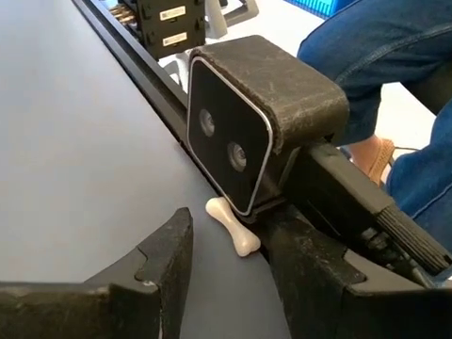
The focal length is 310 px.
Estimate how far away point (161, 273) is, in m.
0.063
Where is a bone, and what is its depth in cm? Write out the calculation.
Location: (247, 241)
Edge pixels: (209, 200), (253, 252)
Apparent size = sqrt((253 - 209)^2 + (252 - 200)^2) = 68 px
Real size: about 2.4 cm
Depth = focal length * real size / apparent size = 310 * 2.4 / 68 = 10.9 cm
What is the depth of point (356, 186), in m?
0.073
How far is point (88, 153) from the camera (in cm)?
14.1
